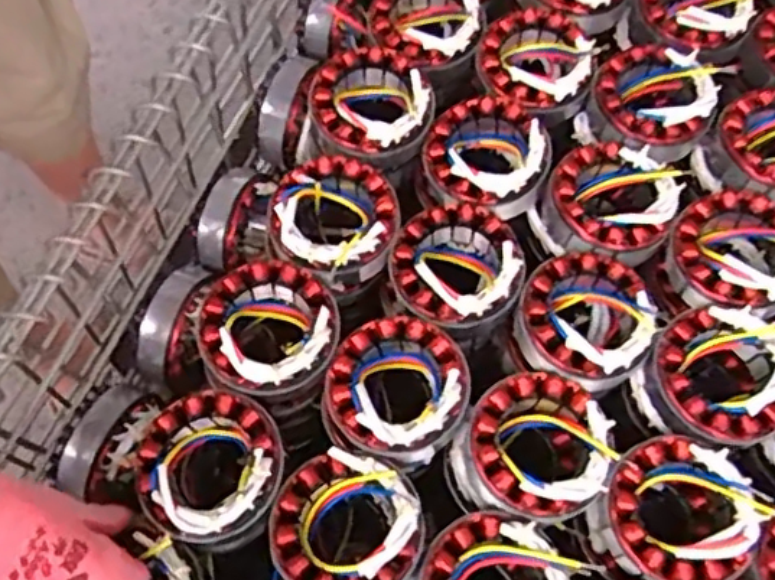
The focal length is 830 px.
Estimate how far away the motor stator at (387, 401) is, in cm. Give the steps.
Edges: (402, 313), (402, 467)
Actual size: about 9.7 cm
Apparent size = 467 - 313 = 154 px
Depth = focal length * actual size / apparent size = 830 * 9.7 / 154 = 52.3 cm
